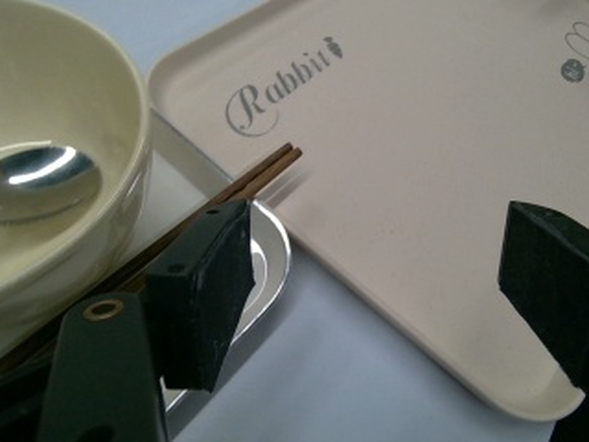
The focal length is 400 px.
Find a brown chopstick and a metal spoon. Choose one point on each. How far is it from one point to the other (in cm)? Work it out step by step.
Brown chopstick: at (124, 280), depth ≈ 16.3 cm
Metal spoon: at (43, 179), depth ≈ 15.7 cm
Difference across the image ≈ 5.0 cm
Depth difference = 16.3 - 15.7 = 0.6 cm
Total distance = √(difference across the image² + depth difference²) = √(5.0² + 0.6²) = 5.0 cm
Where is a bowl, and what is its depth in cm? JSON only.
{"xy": [45, 85], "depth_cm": 16.0}
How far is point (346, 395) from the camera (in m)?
0.166
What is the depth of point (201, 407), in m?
0.152
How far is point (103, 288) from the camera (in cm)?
15.6
